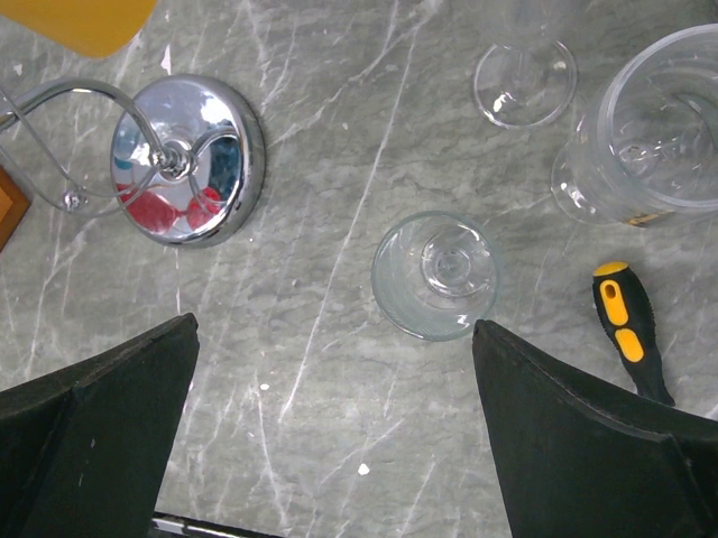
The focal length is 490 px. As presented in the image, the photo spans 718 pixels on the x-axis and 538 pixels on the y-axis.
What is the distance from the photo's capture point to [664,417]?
0.247 ft

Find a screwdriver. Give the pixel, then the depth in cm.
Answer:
(629,325), 30.4 cm

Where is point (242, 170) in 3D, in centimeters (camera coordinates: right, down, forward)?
(-9.3, -7.8, 38.6)

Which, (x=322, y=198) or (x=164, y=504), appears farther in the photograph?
(x=164, y=504)

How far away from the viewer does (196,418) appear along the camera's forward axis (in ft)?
1.445

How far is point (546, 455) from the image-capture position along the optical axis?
93 mm

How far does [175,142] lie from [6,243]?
0.819 ft

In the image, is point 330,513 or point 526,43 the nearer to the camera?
point 526,43

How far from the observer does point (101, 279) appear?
46.1 cm

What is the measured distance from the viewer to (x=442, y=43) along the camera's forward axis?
1.154 ft

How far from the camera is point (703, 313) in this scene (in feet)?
1.038

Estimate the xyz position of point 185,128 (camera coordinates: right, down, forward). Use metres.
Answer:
(-0.143, -0.116, 0.396)

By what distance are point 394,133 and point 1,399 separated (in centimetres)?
32.2

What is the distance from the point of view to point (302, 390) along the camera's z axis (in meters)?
0.406

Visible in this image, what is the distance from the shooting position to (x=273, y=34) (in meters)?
0.390

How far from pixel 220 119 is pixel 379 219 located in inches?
5.96

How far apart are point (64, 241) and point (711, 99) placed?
51.3 centimetres

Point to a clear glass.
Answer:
[435, 272]

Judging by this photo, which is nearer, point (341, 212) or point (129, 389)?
point (129, 389)
